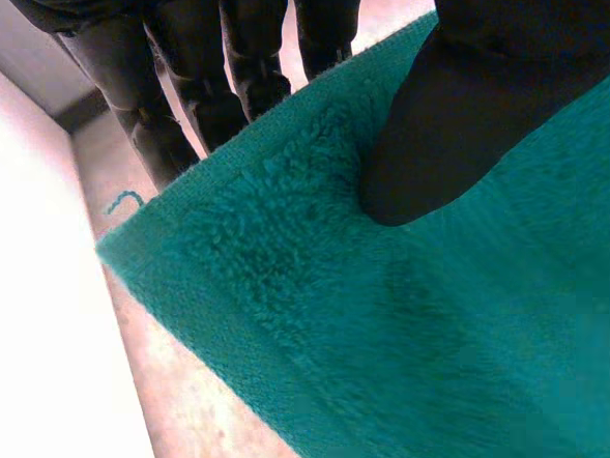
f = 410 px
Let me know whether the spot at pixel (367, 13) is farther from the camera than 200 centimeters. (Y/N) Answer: N
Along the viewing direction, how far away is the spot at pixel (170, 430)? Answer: The depth is 61.2 centimeters.
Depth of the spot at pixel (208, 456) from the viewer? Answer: 57.2 centimeters or so.
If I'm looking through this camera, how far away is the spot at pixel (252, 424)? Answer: Somewhere near 57.5 centimeters.
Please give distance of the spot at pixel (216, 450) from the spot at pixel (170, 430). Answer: Roughly 8.8 centimeters in a straight line.
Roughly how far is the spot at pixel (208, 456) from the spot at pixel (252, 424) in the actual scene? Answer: Roughly 7.6 centimeters in a straight line.
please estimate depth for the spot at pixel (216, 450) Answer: Close to 57.3 centimeters.
